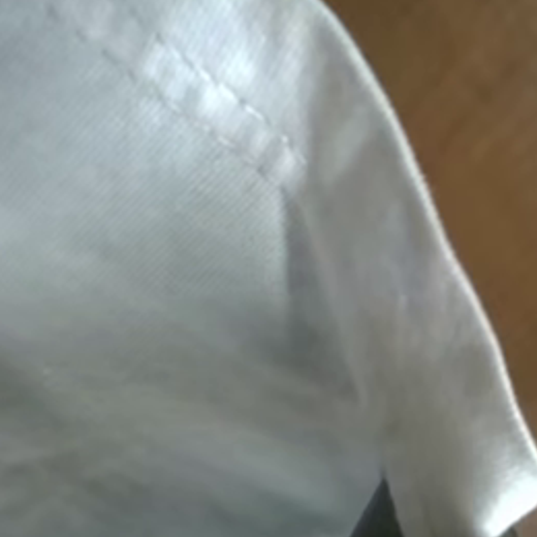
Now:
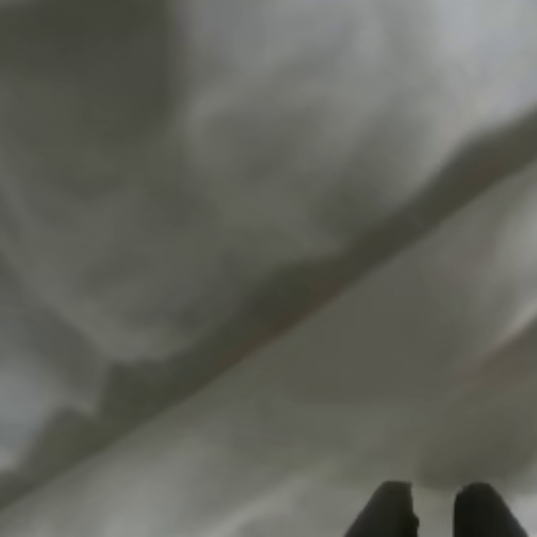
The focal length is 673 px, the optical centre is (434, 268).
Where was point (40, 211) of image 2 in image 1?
out of view
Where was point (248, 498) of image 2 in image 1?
out of view
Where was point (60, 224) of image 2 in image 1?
out of view
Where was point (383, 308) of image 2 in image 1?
out of view
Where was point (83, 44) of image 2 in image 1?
out of view
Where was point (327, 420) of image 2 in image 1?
out of view
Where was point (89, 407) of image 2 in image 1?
out of view
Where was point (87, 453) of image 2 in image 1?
out of view
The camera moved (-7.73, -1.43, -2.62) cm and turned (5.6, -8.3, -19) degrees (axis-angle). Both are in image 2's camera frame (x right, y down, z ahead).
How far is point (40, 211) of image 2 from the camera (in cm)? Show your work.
Same point in image 1: out of view, so can't triangulate
Estimated depth: about 13.5 cm
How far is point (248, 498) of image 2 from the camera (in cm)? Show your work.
Same point in image 1: out of view, so can't triangulate
Estimated depth: about 14.0 cm
